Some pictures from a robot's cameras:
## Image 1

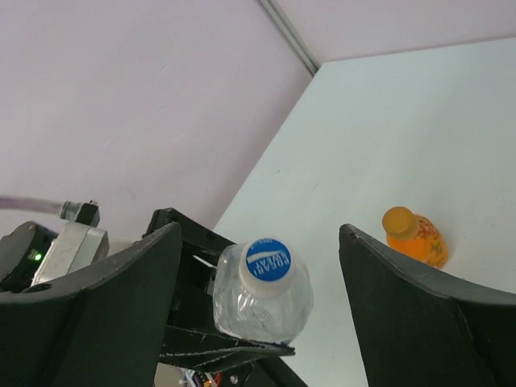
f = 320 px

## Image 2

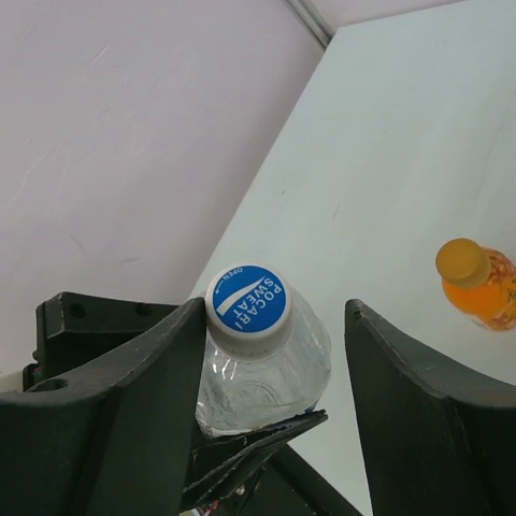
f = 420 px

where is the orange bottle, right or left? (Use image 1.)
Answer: right
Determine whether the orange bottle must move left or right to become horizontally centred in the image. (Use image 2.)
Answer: left
